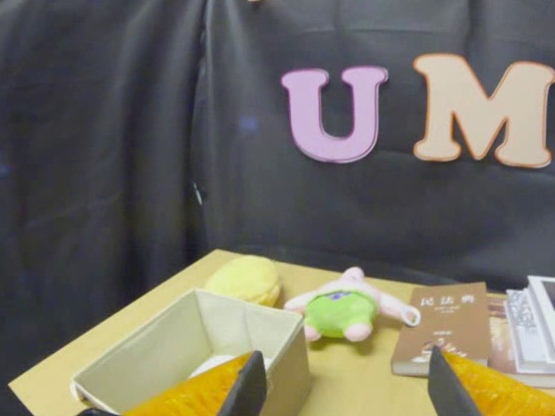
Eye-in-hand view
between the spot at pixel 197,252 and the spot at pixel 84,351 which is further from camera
The spot at pixel 197,252

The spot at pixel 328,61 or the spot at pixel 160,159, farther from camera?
The spot at pixel 160,159

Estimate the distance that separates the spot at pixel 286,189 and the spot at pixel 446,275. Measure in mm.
584 millimeters

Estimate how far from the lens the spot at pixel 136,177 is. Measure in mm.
1005 millimeters

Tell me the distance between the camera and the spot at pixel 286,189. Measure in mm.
1065 millimeters

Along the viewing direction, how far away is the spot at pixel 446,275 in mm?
851 millimeters

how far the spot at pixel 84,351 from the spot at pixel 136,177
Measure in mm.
623 millimeters

